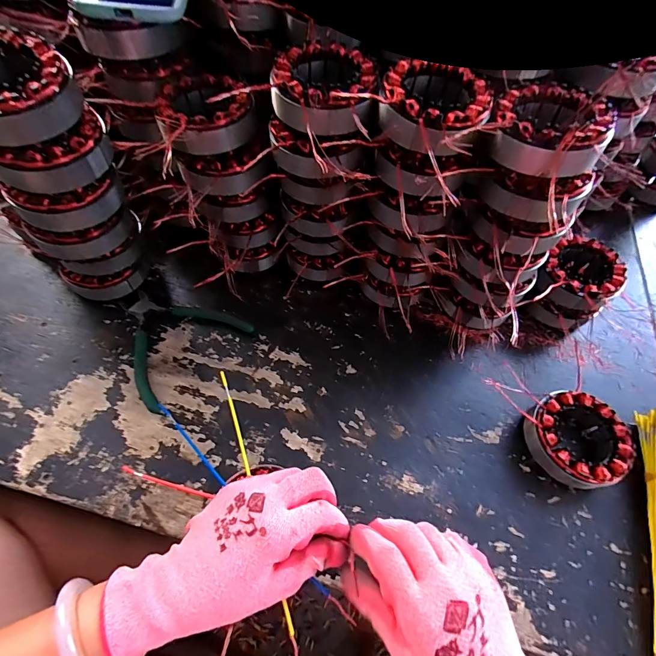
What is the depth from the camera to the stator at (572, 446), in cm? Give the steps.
Edge pixels: (524, 439), (634, 440)
True size across the line of sight ≈ 11.0 cm
Size in pixels = √((634 − 524)² + (440 − 439)²) = 110 px
Focal length ≈ 360 px
Distance from the camera = focal length × true size / size in pixels = 360 × 11.0 / 110 = 36.0 cm
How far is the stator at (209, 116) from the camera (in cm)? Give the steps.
Edge pixels: (154, 115), (256, 115)
True size across the line of sight ≈ 9.3 cm
Size in pixels = 256 − 154 = 102 px
Distance from the camera = focal length × true size / size in pixels = 360 × 9.3 / 102 = 32.8 cm
